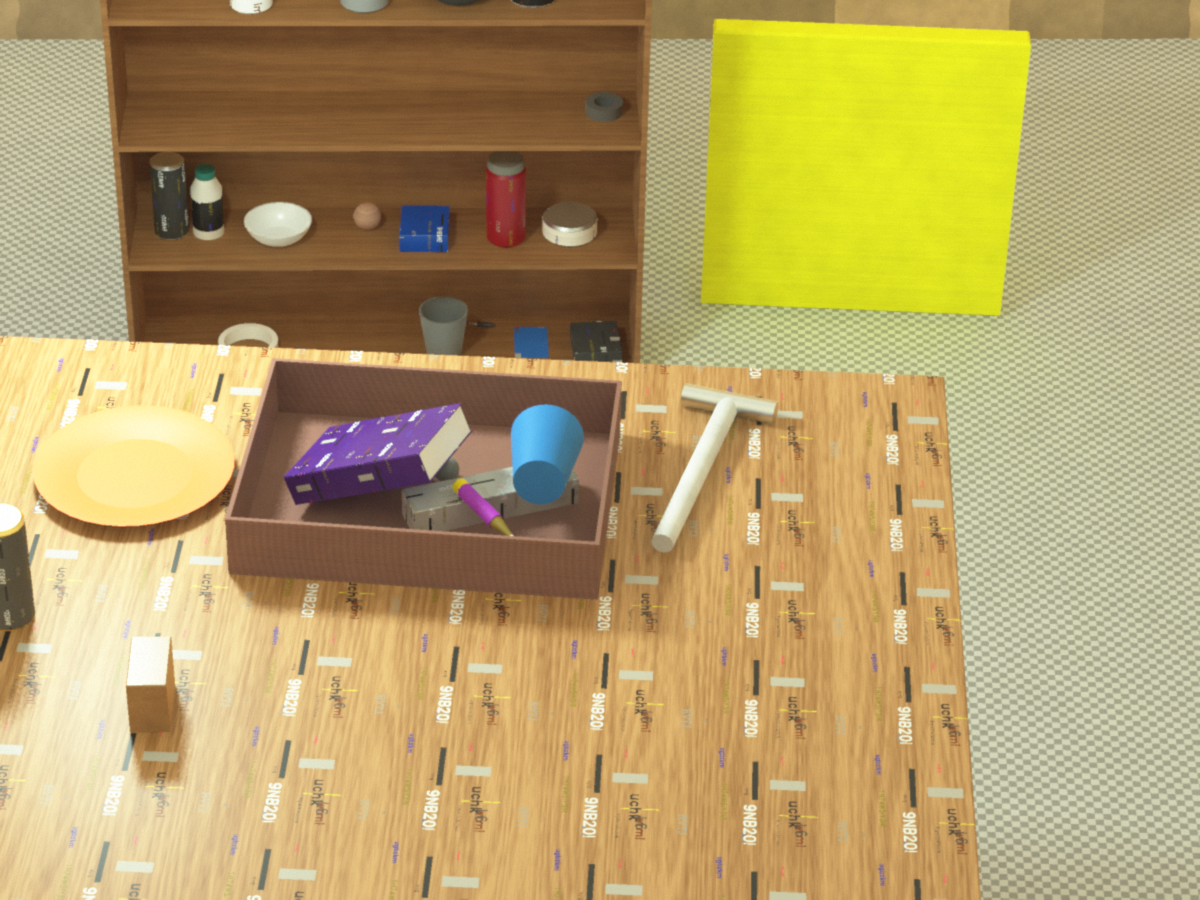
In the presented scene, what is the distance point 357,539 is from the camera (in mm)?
3373

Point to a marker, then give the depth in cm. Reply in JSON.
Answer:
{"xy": [480, 506], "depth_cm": 344.0}

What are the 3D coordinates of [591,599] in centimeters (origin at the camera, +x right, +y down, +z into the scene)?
(-0.9, 16.0, 339.5)

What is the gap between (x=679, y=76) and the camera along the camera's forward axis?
579.9 centimetres

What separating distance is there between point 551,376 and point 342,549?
35.9 centimetres

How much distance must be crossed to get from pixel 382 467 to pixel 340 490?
0.214ft

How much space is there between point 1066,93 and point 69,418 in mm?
2661

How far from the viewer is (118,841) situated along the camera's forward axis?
121.44 inches

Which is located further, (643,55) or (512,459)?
(643,55)

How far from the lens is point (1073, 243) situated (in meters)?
5.374

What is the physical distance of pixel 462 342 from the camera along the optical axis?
5.042m

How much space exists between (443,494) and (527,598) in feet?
0.544

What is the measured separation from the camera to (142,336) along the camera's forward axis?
5.062 metres

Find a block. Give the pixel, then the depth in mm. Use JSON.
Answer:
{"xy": [150, 684], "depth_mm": 3174}

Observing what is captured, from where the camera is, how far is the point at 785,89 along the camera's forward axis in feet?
16.254

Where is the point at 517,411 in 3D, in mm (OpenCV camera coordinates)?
(-94, -44, 3622)

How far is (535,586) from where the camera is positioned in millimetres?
3391

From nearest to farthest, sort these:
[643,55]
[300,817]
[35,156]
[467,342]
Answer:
[300,817] → [643,55] → [467,342] → [35,156]

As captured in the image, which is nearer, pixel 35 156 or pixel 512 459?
pixel 512 459
